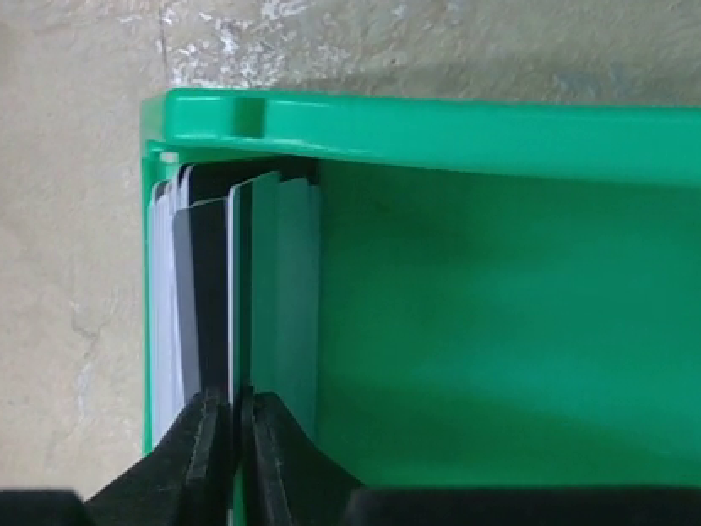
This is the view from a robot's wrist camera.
[request] Which would the camera see as farther away: the surface at 10,198 or the surface at 412,43? Use a full sentence.
[reply] Between the surface at 10,198 and the surface at 412,43, the object deeper in the scene is the surface at 10,198.
[request] closer to camera: the surface at 414,185 or the surface at 230,232? Use a full sentence.
[reply] Between the surface at 230,232 and the surface at 414,185, the nearer to the camera turns out to be the surface at 230,232.
[request] The surface at 492,399 — depth? Give it in mm. Answer in a sentence.
[reply] The camera's distance to the surface at 492,399 comes out to 189 mm.
[request] Camera-wise, the surface at 695,244 or the surface at 83,137, which is closer? Use a full sentence.
[reply] Of the surface at 695,244 and the surface at 83,137, nearest the camera position is the surface at 695,244.
